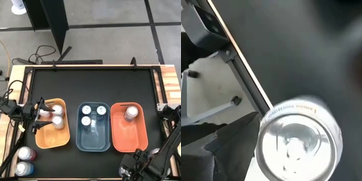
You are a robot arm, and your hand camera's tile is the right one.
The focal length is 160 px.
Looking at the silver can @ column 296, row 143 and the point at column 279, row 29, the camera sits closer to the silver can @ column 296, row 143.
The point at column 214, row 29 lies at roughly twenty-two centimetres from the camera.
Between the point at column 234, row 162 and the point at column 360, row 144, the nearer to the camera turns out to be the point at column 234, row 162.
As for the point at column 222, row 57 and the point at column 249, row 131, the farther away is the point at column 222, row 57.
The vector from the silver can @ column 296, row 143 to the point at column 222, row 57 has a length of twenty centimetres.
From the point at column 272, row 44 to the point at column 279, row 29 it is two centimetres.
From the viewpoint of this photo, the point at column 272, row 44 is twenty-four centimetres away.
